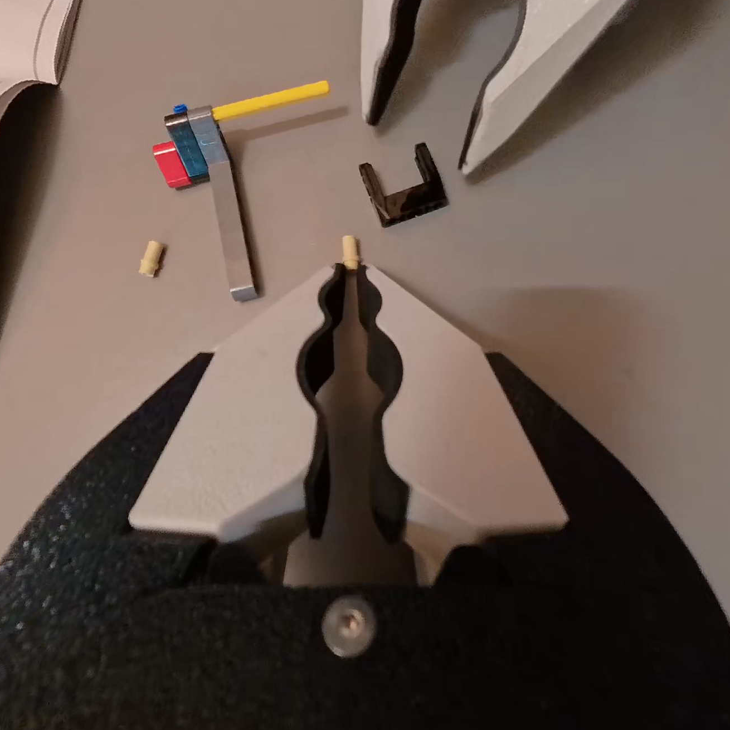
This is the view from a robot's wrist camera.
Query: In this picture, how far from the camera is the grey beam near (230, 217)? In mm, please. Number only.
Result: 148
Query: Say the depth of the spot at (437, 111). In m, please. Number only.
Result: 0.156
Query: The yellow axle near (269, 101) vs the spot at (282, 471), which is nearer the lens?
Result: spot at (282, 471)
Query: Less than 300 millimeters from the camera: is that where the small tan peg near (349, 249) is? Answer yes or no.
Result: yes
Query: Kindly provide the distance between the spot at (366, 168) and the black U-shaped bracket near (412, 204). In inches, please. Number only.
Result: 0.8
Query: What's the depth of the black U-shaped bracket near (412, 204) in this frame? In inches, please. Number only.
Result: 5.9
